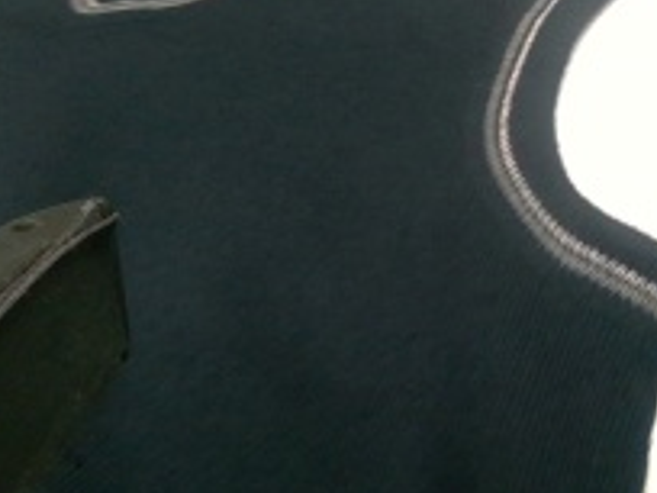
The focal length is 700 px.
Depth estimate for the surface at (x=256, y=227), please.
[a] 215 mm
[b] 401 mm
[a]
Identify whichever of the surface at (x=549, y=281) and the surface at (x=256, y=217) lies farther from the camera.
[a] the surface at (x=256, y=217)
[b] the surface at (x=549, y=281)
[a]
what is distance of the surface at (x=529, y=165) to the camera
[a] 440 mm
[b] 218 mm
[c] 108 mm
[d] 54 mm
[b]
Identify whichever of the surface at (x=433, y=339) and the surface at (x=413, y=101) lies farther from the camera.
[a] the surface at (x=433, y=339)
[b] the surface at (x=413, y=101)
[b]
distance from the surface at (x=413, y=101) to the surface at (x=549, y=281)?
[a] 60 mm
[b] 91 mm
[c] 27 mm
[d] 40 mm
[b]
